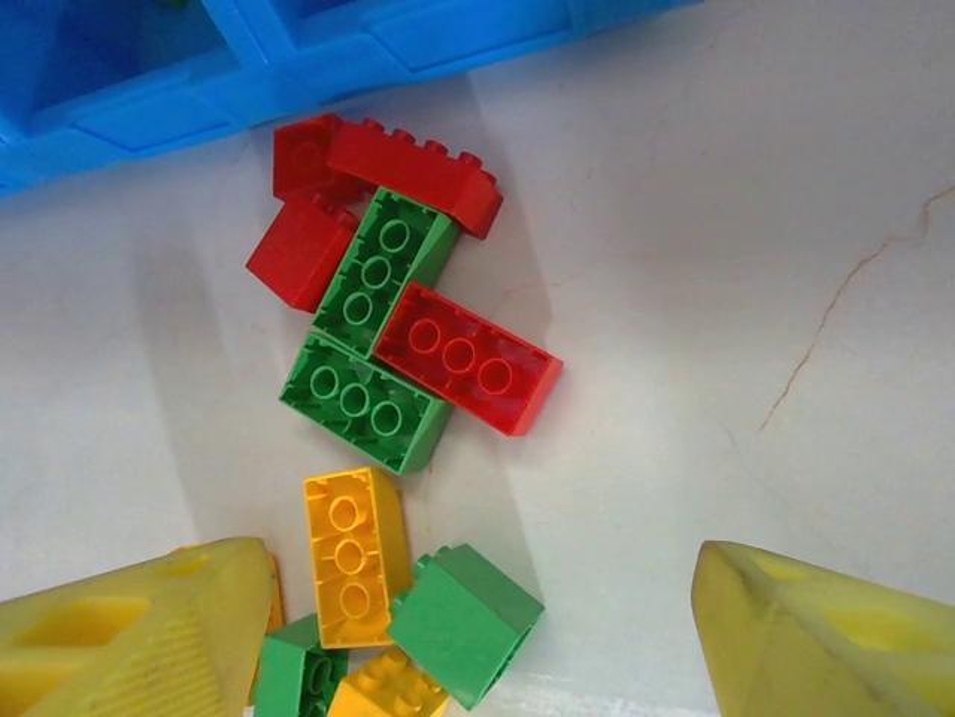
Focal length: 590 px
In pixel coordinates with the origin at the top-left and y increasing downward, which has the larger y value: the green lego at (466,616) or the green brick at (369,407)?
the green lego
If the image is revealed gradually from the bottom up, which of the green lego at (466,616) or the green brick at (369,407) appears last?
the green brick
